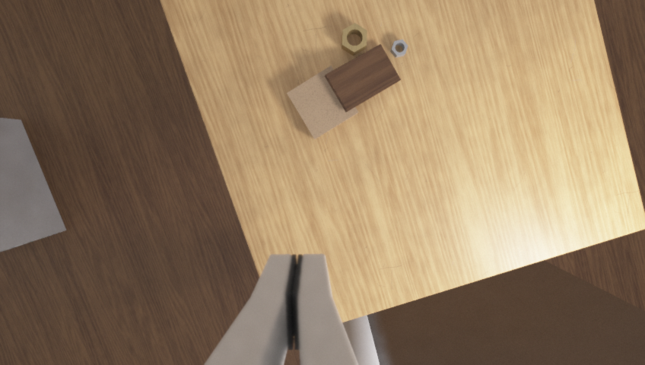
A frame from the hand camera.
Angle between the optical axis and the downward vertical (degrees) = 6
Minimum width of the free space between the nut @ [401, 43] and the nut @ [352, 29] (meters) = 0.034
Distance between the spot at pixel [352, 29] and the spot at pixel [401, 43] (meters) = 0.069
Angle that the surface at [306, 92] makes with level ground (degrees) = 0
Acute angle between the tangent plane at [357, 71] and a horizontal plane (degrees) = 14
